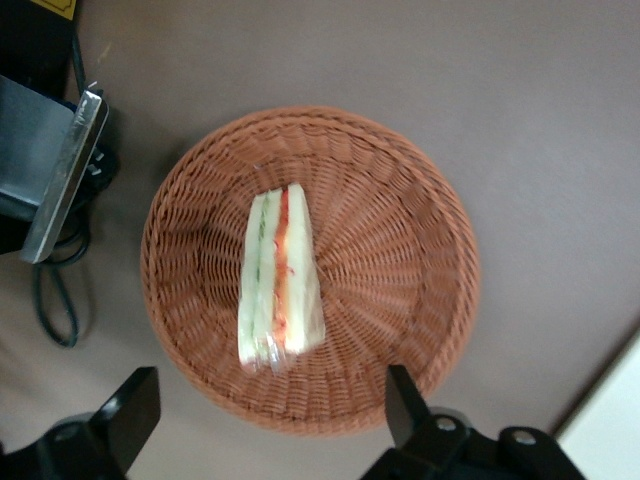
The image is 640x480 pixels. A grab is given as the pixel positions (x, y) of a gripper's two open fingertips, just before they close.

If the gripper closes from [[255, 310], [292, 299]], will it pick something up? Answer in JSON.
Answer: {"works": false, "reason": "too_narrow"}

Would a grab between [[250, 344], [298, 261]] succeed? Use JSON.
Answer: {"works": false, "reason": "slips"}

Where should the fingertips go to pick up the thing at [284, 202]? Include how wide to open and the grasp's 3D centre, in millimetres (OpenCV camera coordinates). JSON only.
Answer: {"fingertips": [[226, 315], [323, 294]], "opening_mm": 78, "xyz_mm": [-36, 44, 287]}

